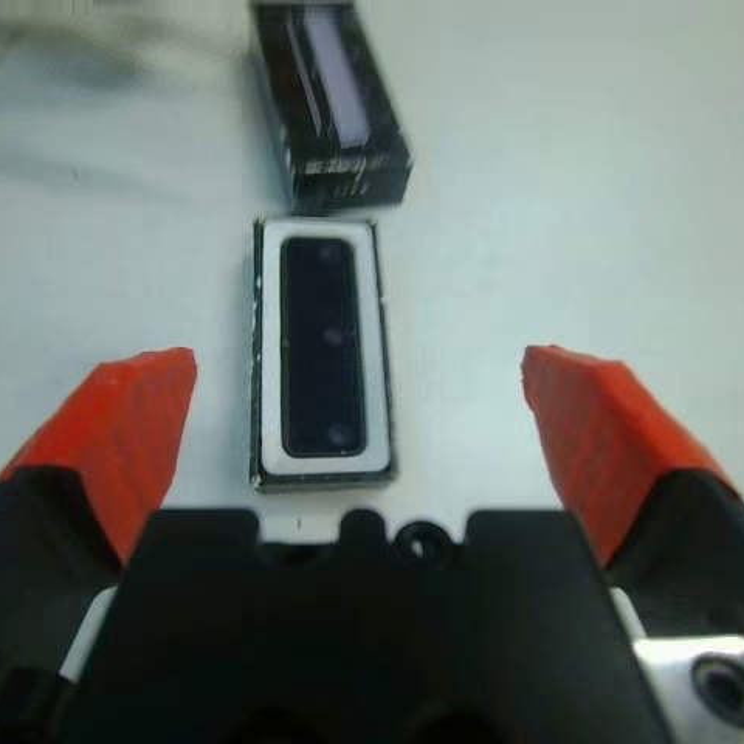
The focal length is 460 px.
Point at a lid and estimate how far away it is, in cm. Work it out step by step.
Location: (329, 106)
Endpoints: (275, 112), (384, 90)
Apparent span = √((384 − 275)² + (112 − 90)²) = 111 px
Physical span ≈ 5.1 cm
Distance = focal length × physical span ÷ apparent span = 460 × 5.1 ÷ 111 = 21.1 cm
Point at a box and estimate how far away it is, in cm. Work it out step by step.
Location: (267, 374)
Endpoints: (254, 355), (386, 349)
Apparent span = √((386 − 254)² + (355 − 349)²) = 132 px
Physical span ≈ 4.7 cm
Distance = focal length × physical span ÷ apparent span = 460 × 4.7 ÷ 132 = 16.4 cm
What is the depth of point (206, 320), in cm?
18.5
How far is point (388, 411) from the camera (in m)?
0.158
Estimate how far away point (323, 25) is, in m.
0.215
